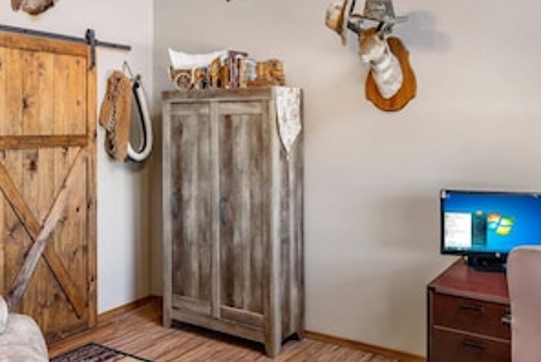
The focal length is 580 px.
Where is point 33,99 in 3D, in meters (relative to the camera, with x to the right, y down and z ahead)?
(-1.66, -0.57, 4.03)

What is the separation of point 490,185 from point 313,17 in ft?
5.49

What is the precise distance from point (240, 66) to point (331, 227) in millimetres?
1342

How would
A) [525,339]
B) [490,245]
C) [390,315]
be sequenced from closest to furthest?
[525,339] < [490,245] < [390,315]

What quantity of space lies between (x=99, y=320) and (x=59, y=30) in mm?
2264

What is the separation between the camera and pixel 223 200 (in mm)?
4224

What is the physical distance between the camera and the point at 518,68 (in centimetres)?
355

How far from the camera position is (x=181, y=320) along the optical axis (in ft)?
14.8

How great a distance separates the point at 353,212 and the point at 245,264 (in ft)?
2.77

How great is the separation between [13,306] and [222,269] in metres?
1.47

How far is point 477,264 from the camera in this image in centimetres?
345

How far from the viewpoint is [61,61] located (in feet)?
13.8

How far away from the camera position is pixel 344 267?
4.21 metres

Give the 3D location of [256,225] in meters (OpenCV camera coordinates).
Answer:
(-0.10, 0.32, 4.07)

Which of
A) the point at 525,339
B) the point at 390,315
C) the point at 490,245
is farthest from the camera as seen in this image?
the point at 390,315

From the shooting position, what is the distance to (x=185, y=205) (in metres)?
4.43

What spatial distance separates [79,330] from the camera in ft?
14.4

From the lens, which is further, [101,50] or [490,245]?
[101,50]

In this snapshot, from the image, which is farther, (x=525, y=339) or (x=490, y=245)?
(x=490, y=245)

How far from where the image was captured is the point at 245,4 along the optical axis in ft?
14.7

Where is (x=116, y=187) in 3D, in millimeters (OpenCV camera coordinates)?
(-1283, 57, 4770)

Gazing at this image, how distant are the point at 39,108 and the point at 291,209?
1923mm

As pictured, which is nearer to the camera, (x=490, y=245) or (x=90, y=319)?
(x=490, y=245)
